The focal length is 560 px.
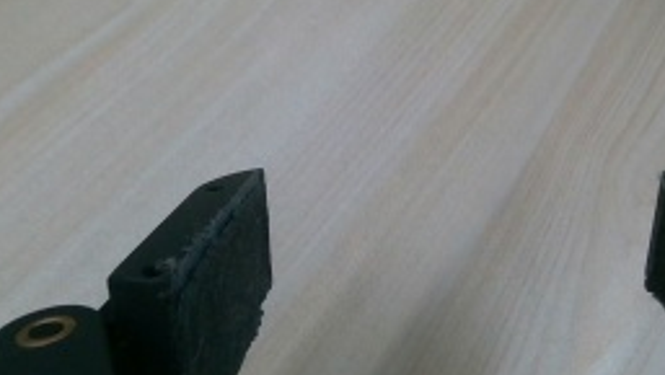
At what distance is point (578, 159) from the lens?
0.527ft

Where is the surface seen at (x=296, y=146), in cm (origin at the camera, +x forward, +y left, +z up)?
(15.8, 0.9, 1.1)

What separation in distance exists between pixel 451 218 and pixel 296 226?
0.041 metres

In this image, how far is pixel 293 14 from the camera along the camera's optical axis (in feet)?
0.586

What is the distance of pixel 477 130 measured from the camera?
0.163m

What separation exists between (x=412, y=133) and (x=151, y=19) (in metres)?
0.085

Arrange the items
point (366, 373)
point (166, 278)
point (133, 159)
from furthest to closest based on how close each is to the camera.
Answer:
point (133, 159), point (366, 373), point (166, 278)

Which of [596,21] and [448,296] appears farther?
[596,21]

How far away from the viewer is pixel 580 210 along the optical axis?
153 millimetres

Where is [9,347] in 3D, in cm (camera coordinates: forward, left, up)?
(6.8, 3.5, -1.8)

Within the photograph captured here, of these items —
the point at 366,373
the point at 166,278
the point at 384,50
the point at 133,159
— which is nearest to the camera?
the point at 166,278

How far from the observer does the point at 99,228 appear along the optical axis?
0.475ft

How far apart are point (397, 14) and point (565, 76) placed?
0.059 m

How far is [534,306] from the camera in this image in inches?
5.51

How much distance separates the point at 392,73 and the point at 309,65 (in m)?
0.025

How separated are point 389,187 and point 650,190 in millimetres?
79

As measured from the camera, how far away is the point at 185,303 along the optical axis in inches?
2.85

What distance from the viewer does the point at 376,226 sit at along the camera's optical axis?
148 mm

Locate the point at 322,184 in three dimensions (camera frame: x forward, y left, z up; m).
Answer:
(0.153, 0.002, 0.001)

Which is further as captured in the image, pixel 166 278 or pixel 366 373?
pixel 366 373

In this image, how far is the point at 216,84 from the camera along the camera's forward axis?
0.165 meters

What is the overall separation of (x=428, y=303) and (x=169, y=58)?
10.1 cm
